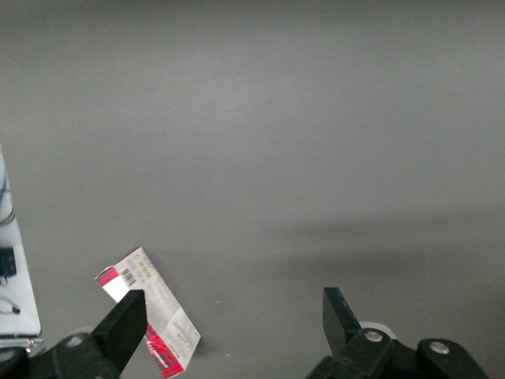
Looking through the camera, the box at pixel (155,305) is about fifty-four centimetres away.
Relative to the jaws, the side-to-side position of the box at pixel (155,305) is sixteen centimetres left.
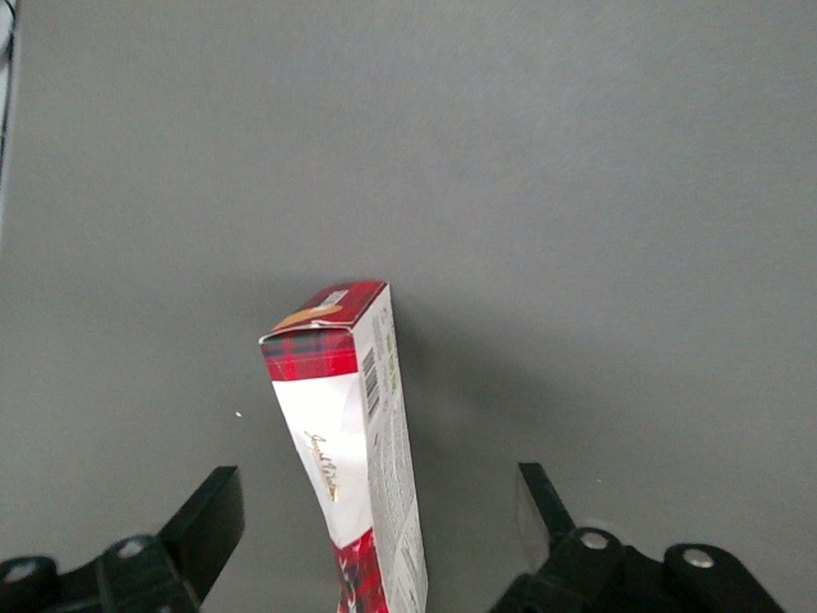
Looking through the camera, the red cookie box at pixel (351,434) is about twenty-two centimetres away.
